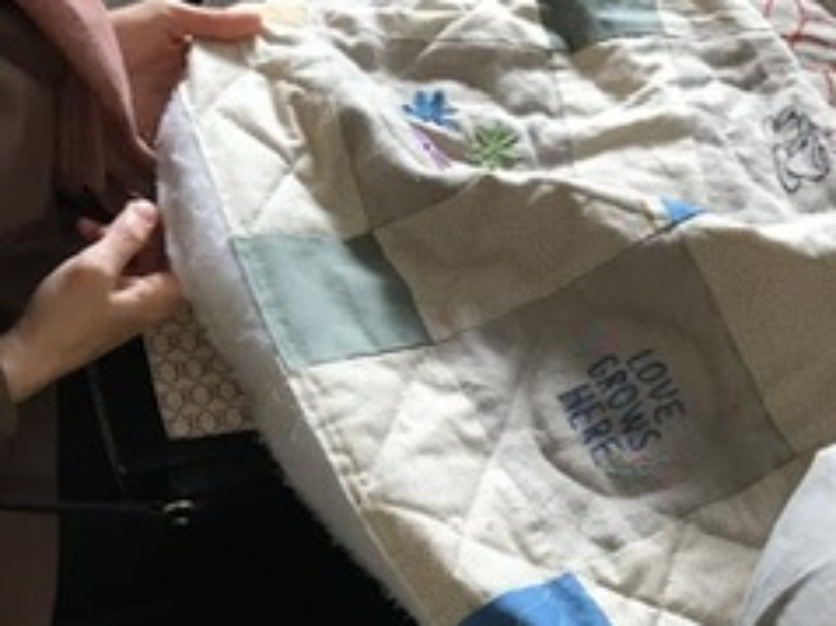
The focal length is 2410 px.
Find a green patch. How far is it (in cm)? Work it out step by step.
Location: (330, 299)
Endpoints: (232, 246), (428, 340)
Span in pixels = √((428 - 232)² + (340 - 246)²) = 217 px
Actual span ≈ 10.9 cm
Depth = focal length · actual span / span in pixels = 2410 · 10.9 / 217 = 121.1 cm
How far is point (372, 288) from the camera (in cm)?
122.7
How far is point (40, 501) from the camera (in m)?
1.215
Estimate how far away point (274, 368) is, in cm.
118.9
